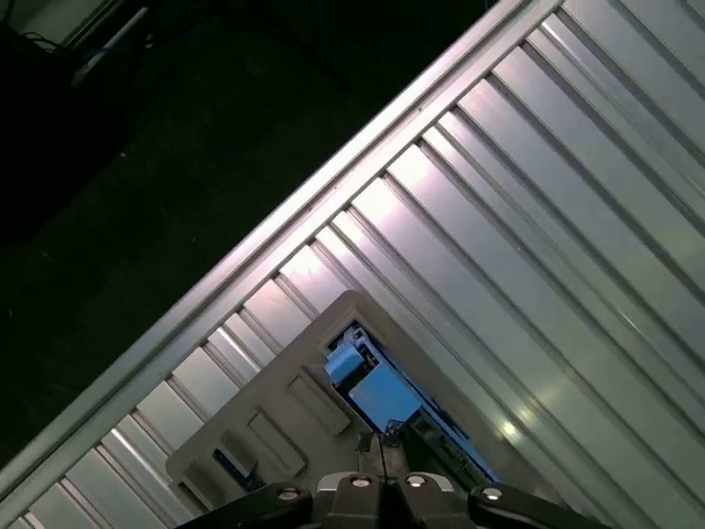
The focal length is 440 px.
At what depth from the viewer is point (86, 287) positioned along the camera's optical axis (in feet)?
3.821

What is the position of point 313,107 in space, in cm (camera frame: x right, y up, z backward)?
(-10.6, 43.5, -116.9)

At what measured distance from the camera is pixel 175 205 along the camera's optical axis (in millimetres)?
1170

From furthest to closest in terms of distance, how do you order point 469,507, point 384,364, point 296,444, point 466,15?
point 466,15
point 296,444
point 384,364
point 469,507

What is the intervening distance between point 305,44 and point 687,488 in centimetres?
114.7

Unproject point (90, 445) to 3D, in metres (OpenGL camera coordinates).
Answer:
(-0.211, -0.142, -0.348)

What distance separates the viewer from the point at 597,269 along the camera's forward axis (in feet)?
1.148

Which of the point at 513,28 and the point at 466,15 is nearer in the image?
the point at 513,28

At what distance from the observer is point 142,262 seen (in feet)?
3.819

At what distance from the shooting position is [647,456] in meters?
0.347

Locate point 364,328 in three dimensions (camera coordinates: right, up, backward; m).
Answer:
(0.008, -0.041, -0.304)

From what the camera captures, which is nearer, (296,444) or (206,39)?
(296,444)

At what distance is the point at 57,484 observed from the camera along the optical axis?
346mm

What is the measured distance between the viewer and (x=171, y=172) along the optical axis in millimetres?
1175

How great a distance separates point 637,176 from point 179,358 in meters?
0.400

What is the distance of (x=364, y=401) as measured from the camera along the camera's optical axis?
0.191 metres

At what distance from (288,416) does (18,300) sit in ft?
3.885

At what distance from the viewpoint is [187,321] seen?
352 millimetres

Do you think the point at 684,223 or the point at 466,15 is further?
the point at 466,15

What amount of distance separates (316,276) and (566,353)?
0.211m

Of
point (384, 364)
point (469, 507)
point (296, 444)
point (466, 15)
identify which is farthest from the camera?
point (466, 15)

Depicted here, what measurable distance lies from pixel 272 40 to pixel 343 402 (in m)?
1.140

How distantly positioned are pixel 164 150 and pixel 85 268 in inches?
15.11
